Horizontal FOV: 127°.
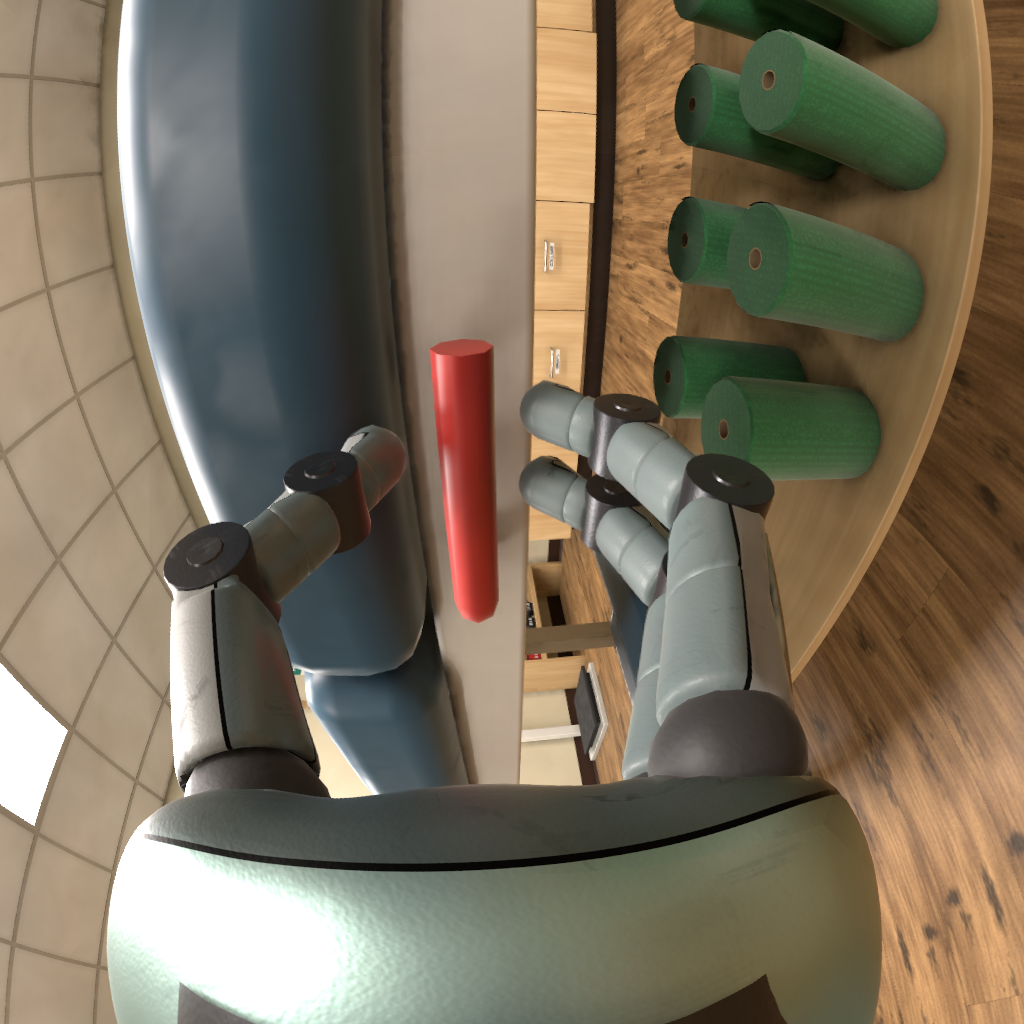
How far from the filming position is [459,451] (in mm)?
120

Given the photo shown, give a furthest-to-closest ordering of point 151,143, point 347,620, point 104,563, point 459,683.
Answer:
point 104,563
point 459,683
point 347,620
point 151,143

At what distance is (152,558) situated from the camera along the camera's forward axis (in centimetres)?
233.1

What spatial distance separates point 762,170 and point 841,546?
414mm

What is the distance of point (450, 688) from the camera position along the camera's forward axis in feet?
0.917

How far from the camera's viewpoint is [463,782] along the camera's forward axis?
1.170 ft

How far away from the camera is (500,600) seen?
232mm

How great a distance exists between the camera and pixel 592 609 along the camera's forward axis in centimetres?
244.2

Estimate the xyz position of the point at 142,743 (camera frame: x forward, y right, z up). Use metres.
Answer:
(1.898, -2.222, -1.392)

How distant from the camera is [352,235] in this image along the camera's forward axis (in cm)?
11.2

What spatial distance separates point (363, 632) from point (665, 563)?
14.3 centimetres

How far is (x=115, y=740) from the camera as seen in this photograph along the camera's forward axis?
167.2 centimetres

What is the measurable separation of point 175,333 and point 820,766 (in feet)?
3.244

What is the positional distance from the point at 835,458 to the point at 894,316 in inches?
4.74

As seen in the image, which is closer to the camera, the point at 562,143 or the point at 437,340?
the point at 437,340

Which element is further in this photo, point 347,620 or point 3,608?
point 3,608

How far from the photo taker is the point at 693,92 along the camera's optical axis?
0.247 m

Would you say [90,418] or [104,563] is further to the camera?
[104,563]

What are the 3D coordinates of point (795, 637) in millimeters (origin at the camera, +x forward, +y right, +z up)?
(417, 303, -134)

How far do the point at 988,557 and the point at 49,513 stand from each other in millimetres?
3036

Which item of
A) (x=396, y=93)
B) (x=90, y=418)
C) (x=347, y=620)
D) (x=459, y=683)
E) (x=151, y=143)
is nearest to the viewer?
(x=151, y=143)

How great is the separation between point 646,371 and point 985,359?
3.922 feet

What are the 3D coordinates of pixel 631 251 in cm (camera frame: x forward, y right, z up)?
(144.7, 43.1, 94.0)
